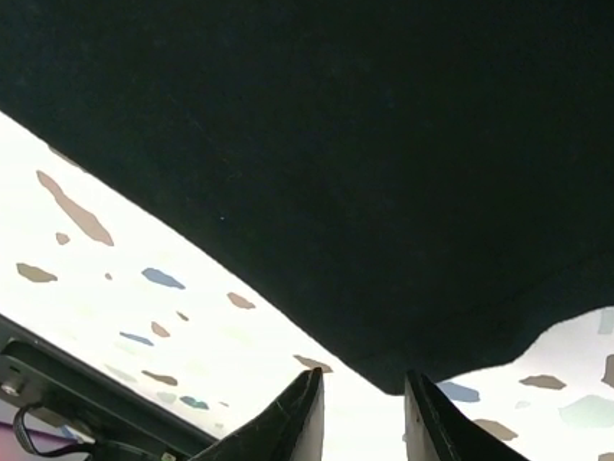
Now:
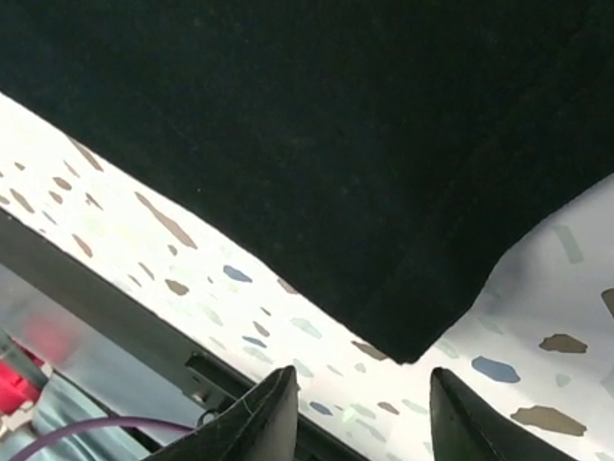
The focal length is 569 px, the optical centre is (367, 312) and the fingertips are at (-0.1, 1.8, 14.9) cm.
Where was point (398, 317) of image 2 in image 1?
[422, 362]
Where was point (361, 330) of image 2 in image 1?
[368, 365]
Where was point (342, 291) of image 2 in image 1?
[369, 336]
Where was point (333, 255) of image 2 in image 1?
[374, 302]
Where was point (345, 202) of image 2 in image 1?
[414, 263]
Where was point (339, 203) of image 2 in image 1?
[405, 263]
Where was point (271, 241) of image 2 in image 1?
[299, 280]
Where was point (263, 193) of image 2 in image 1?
[310, 236]
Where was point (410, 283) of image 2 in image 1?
[454, 337]
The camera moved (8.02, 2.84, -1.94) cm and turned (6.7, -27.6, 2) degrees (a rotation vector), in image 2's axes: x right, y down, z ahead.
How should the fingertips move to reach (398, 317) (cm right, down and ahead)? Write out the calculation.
Match in image 1: (422, 362)
Lens distortion: small
Without the rotation = (422, 362) rotated by (-6.7, 27.6, -2) degrees = (747, 440)
Parallax in x = 747 - 398 = 349 px
Pixels from centre = 747 - 367 = 380 px
Depth = (focal length * move right - pixels from centre * move ahead) / parallax = (569 * 8.02 - 380 * (-1.94)) / 349 = (4563.38 - (-737.2)) / 349 = 5300.58 / 349 = 15.2 cm
Right of the camera = (x - centre x) * depth / focal length = (398 - 367) * 15.2 / 569 = 0.8 cm
Down from the camera = (y - centre y) * depth / focal length = (317 - 312) * 15.2 / 569 = 0.1 cm
From the fingertips = (right, down, depth) - fingertips = (0.8, 0.1, 15.2) - (-0.1, 1.8, 14.9) = (0.9, -1.7, 0.3) cm
Between the fingers? maybe
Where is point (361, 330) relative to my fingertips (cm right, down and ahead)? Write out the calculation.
Match in image 1: (368, 365)
Lens distortion: small
Without the rotation = (368, 365) rotated by (-6.7, 27.6, -2) degrees = (673, 441)
Parallax in x = 673 - 361 = 312 px
Pixels from centre = 673 - 367 = 306 px
Depth = (focal length * move right - pixels from centre * move ahead) / parallax = (569 * 8.02 - 306 * (-1.94)) / 312 = (4563.38 - (-593.64)) / 312 = 5157.02 / 312 = 16.5 cm
Right of the camera = (x - centre x) * depth / focal length = (361 - 367) * 16.5 / 569 = -0.2 cm
Down from the camera = (y - centre y) * depth / focal length = (330 - 312) * 16.5 / 569 = 0.5 cm
From the fingertips = (right, down, depth) - fingertips = (-0.2, 0.5, 16.5) - (-0.1, 1.8, 14.9) = (-0.1, -1.3, 1.6) cm
Between the fingers? no
